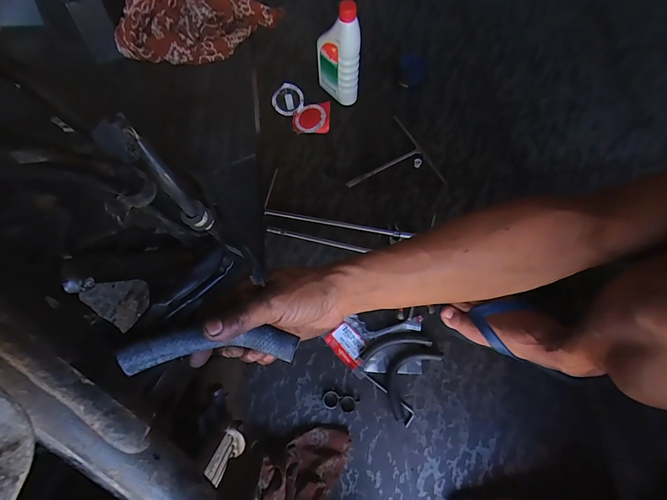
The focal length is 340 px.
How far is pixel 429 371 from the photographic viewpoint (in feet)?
1.824

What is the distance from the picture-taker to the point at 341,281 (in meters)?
0.307

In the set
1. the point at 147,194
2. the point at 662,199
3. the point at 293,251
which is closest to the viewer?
the point at 147,194

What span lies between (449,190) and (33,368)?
2.125 ft

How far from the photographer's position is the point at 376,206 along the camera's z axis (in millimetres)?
662

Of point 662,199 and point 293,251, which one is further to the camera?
point 293,251

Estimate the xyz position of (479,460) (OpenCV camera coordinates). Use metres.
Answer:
(0.220, 0.318, 0.512)

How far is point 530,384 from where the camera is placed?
0.537 meters

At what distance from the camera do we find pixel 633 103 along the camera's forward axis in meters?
0.719

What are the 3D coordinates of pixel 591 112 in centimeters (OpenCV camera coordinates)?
(54.6, -29.0, 71.5)

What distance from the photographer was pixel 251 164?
29.7cm

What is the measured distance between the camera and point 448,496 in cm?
49.5

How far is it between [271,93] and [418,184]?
40.0 cm

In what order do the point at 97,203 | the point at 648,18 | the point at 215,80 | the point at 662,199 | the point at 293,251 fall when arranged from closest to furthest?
the point at 97,203, the point at 662,199, the point at 215,80, the point at 293,251, the point at 648,18

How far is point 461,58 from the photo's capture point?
73.8cm

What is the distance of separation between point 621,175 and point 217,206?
2.640 feet

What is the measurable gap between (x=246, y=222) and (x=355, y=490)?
463mm

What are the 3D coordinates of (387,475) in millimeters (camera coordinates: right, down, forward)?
(81, 339, 509)

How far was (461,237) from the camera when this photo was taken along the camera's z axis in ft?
1.037

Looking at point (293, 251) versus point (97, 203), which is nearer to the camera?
point (97, 203)

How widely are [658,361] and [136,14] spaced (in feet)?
1.948

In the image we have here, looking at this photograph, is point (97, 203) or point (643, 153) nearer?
point (97, 203)

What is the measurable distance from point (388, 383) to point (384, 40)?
71.0 centimetres
